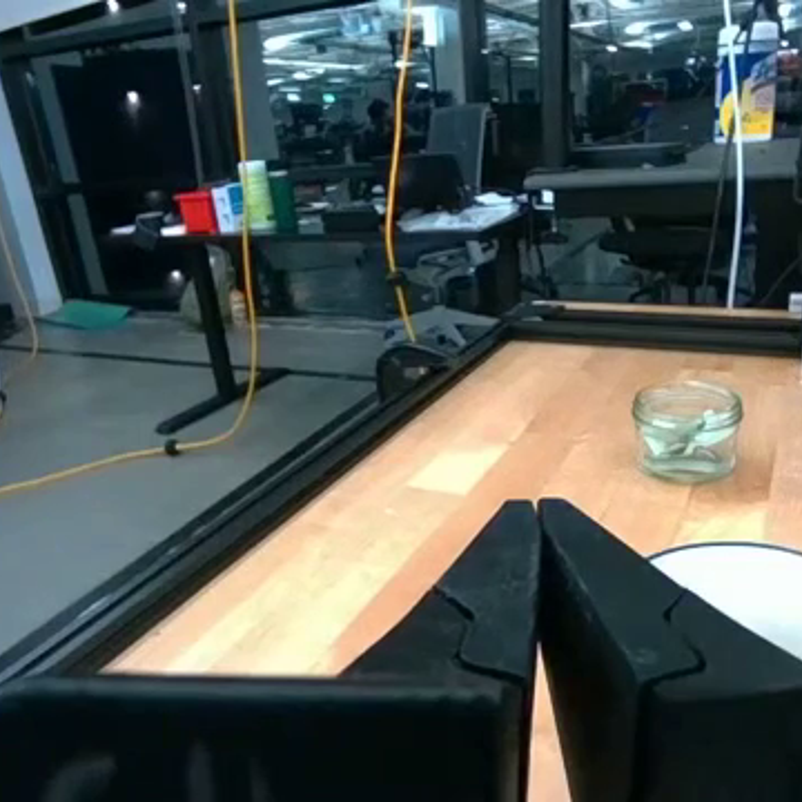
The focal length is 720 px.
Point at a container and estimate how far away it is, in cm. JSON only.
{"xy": [687, 413], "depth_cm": 49.0}
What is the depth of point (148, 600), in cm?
38.2
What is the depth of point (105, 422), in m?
3.13
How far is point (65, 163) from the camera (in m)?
4.39
